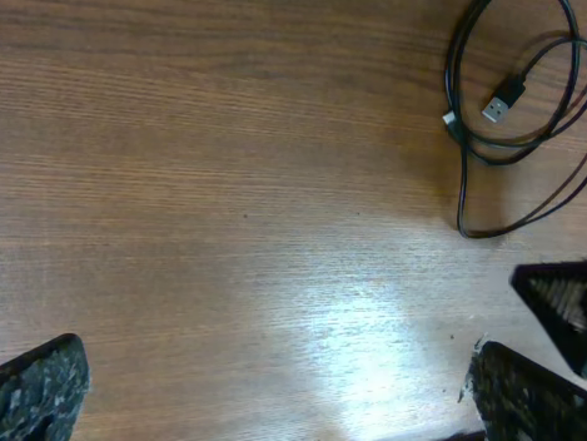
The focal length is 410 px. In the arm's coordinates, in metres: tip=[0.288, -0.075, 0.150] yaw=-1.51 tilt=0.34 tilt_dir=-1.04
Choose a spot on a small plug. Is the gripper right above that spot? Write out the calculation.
Small plug: at (511, 89)
Spot straight below the gripper: (204, 193)
Offset right in the image ≈ 0.210 m
Offset up in the image ≈ 0.062 m
Image right, in the arm's axes = (cos(yaw), sin(yaw)) = (cos(-1.51), sin(-1.51)) = (0.061, -0.998)
Image up, in the arm's axes = (-sin(yaw), cos(yaw)) = (0.998, 0.061)
Move = offset right * image right + offset up * image up = 0.210 * (0.061, -0.998) + 0.062 * (0.998, 0.061) = (0.075, -0.206) m
Goal = tip + move = (0.288, -0.075) + (0.075, -0.206) = (0.363, -0.281) m
Distance to move = sqrt(0.075^2 + (-0.206)^2) = 0.219 m
Lined up (within 0.02 m)? 0.219 >= 0.02, so no
